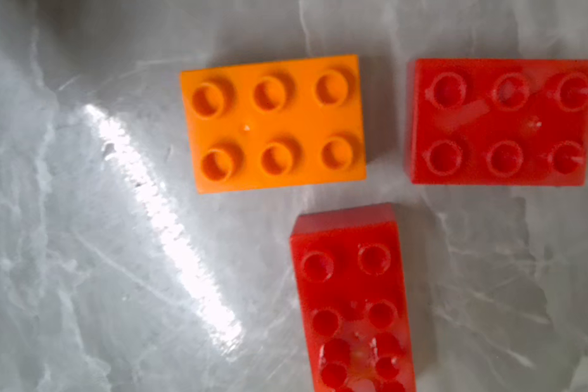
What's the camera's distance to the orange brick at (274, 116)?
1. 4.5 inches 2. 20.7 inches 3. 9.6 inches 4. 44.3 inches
1.

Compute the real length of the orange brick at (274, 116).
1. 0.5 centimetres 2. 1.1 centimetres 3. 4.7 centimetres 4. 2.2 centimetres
3.

